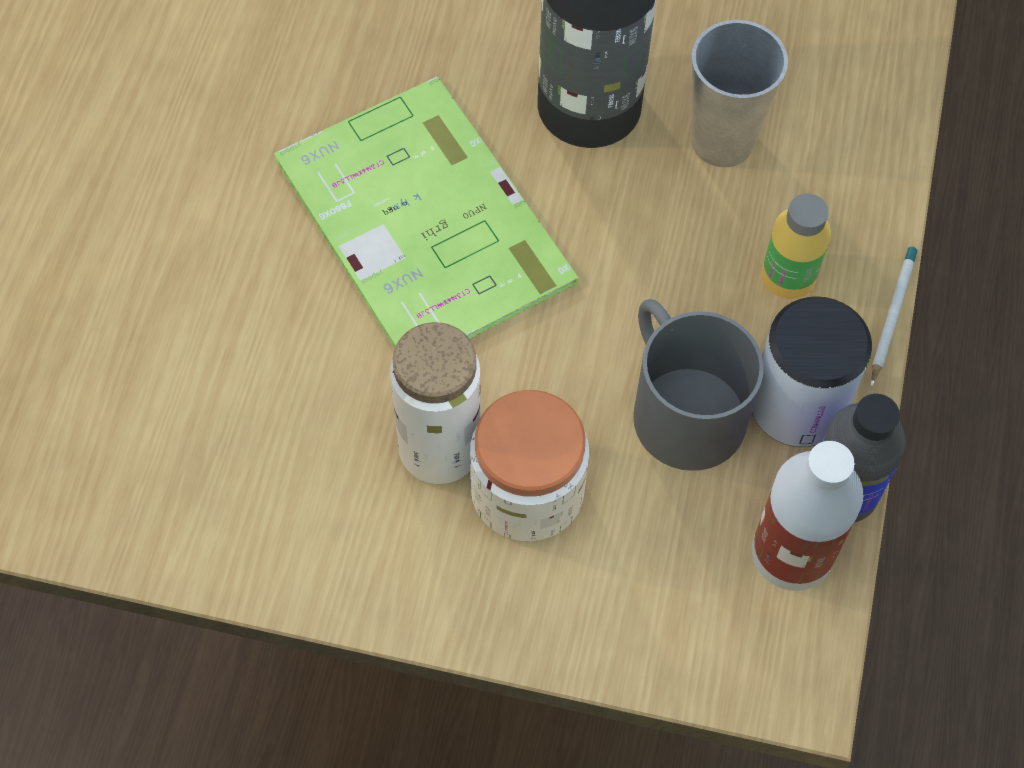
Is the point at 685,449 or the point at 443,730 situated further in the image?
the point at 443,730

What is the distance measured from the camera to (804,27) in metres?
1.520

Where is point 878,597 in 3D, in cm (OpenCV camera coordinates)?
(46.1, 26.9, 221.0)

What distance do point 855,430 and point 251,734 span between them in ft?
3.704

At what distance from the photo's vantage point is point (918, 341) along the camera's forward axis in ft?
7.789

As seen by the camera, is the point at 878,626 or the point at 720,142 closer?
the point at 720,142

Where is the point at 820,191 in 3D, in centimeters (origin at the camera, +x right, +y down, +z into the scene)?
(25.4, -15.8, 144.5)

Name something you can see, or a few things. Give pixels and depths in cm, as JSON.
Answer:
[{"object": "cup", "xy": [739, 71], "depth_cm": 142.6}, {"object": "mug", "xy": [695, 382], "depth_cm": 136.0}]

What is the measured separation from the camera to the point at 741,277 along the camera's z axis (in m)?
1.407

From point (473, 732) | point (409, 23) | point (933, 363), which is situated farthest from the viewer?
point (933, 363)

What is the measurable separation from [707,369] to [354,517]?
0.968ft

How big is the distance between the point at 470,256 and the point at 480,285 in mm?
28

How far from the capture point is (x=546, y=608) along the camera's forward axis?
1281mm

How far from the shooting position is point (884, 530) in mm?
2251

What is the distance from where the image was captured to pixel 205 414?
4.420 ft

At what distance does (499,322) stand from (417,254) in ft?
0.286

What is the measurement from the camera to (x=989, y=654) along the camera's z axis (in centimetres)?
217.9

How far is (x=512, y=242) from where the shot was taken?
140.9 cm
